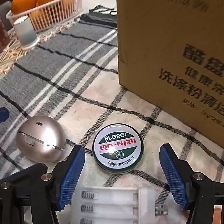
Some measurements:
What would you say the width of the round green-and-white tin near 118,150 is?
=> 4.7 cm
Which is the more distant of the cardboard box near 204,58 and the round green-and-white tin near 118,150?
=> The round green-and-white tin
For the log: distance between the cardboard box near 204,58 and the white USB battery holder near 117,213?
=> 14.8 cm
